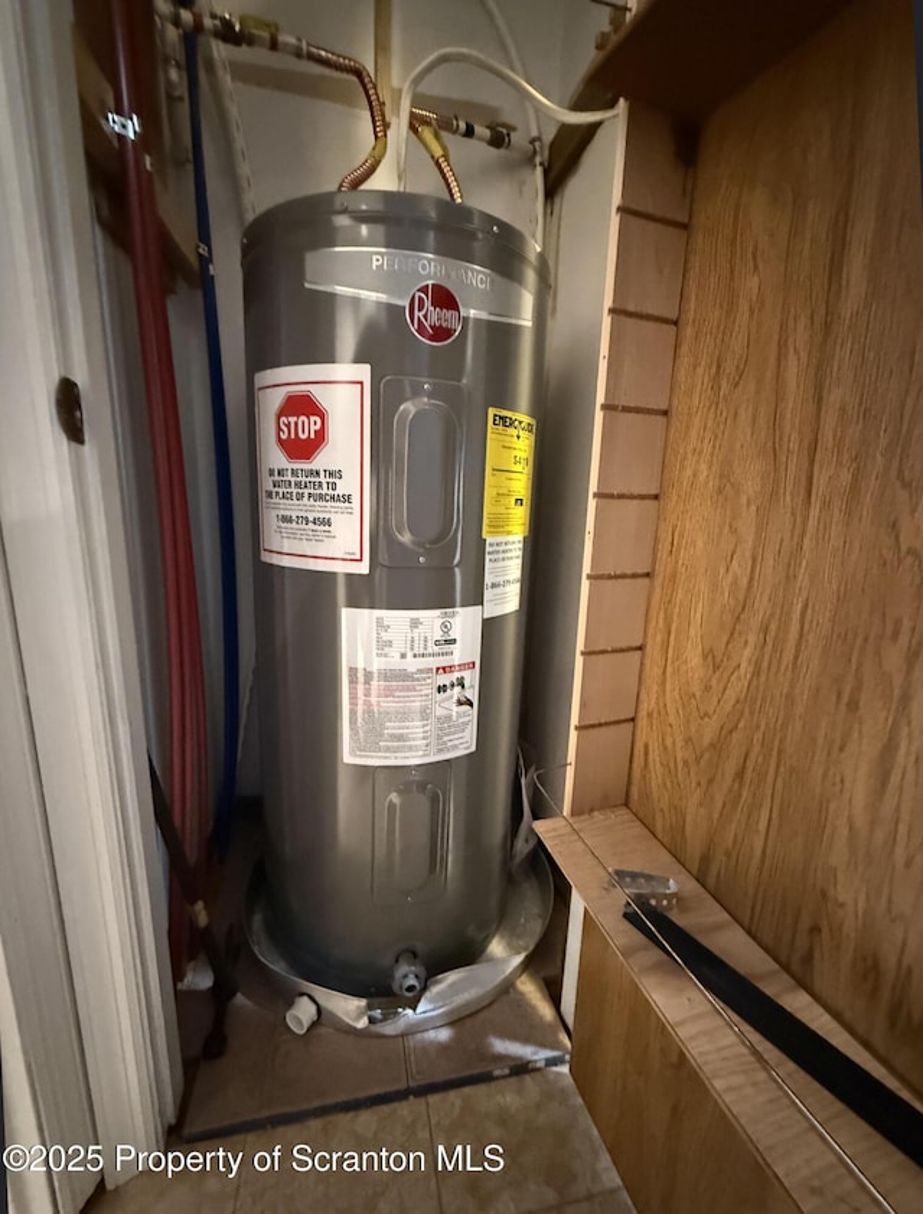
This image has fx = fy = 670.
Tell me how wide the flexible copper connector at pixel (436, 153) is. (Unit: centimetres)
3.0
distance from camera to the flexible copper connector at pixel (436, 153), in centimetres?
117.7
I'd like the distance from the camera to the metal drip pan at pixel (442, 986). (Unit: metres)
1.215
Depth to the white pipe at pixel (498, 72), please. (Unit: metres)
1.110
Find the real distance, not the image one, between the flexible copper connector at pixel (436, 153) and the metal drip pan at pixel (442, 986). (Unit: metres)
1.492
